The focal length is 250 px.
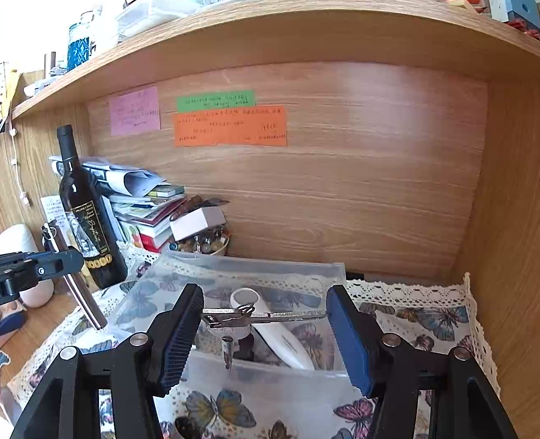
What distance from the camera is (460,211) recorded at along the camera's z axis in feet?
1.060

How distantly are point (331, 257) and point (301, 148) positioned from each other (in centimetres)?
19.4

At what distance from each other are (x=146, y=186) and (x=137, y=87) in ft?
0.650

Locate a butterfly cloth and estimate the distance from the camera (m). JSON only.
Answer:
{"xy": [413, 318], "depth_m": 0.298}

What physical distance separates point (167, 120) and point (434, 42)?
1.380 ft

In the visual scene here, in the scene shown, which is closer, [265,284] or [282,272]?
[282,272]

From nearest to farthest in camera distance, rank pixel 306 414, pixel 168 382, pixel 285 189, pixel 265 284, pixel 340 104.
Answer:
1. pixel 168 382
2. pixel 306 414
3. pixel 340 104
4. pixel 265 284
5. pixel 285 189

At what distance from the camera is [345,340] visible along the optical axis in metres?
0.085

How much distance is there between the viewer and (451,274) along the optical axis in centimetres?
35.8

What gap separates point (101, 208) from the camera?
1.143ft

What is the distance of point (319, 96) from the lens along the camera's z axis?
327mm

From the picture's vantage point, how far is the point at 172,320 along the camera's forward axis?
81 mm

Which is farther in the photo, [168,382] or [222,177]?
[222,177]

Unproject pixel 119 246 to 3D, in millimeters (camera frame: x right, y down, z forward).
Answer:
(-265, 46, 391)

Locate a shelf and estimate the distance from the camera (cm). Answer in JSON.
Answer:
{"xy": [311, 30], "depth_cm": 15.9}

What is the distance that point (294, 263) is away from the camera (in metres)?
0.317

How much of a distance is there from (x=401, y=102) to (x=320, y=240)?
0.847 feet

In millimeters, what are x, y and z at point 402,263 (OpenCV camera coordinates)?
(231, 74, 394)

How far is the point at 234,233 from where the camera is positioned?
0.470m

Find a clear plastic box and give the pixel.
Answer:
(253, 277)
